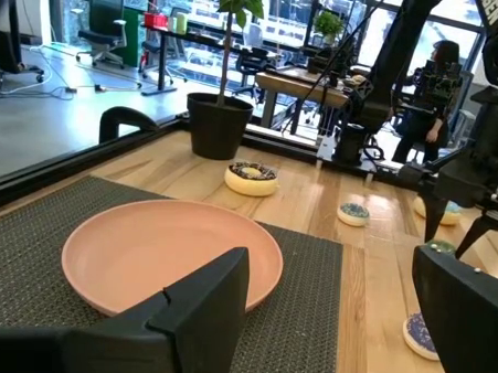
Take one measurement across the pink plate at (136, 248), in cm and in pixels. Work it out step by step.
True size ≈ 19.4 cm
Edges: (62, 260), (280, 253)
Size in the image = √((280 - 62)² + (260 - 253)²) = 218 px
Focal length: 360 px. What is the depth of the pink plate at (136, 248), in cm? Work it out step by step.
Distance from the camera = focal length · true size / size in the image = 360 · 19.4 / 218 = 32.0 cm
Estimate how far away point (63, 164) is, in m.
0.462
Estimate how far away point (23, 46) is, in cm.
407.9
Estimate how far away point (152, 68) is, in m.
4.361
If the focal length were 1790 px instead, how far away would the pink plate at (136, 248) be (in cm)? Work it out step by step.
Distance from the camera = focal length · true size / size in the image = 1790 · 19.4 / 218 = 159.3 cm
